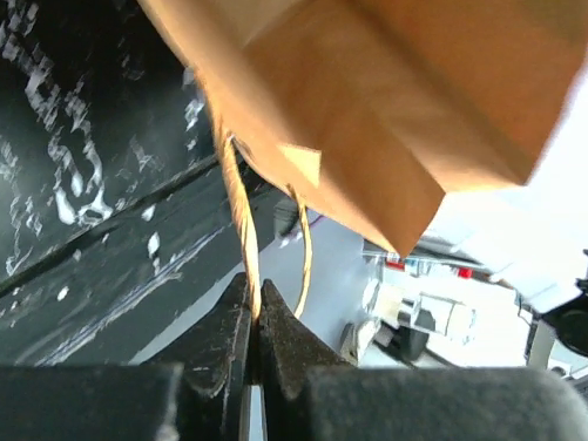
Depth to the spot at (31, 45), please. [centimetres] 26.4 centimetres
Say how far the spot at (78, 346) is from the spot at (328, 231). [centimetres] 42.9 centimetres
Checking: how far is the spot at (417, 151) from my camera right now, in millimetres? 270 millimetres
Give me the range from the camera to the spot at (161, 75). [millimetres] 358 millimetres
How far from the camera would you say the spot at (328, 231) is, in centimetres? 70.0 centimetres
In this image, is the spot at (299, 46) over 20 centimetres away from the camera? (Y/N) Y
